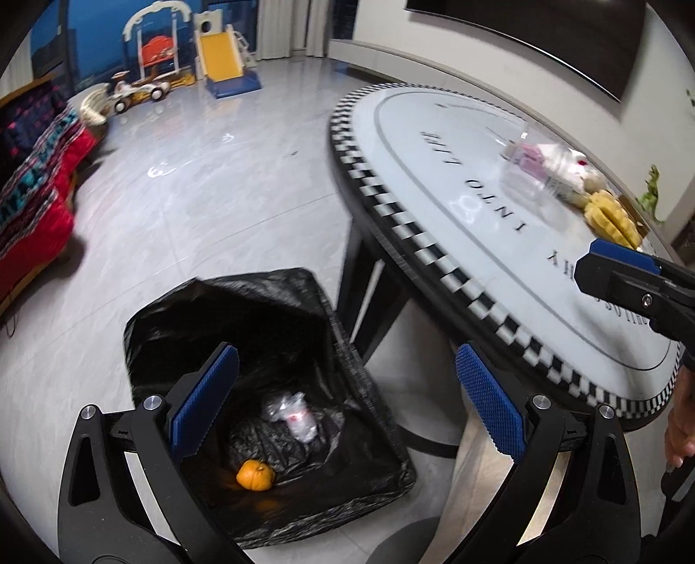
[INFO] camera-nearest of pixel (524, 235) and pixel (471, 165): pixel (524, 235)
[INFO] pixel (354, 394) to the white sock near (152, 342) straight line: not in this picture
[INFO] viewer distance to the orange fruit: 35 cm
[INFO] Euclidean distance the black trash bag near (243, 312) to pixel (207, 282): 7 cm
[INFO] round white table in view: yep
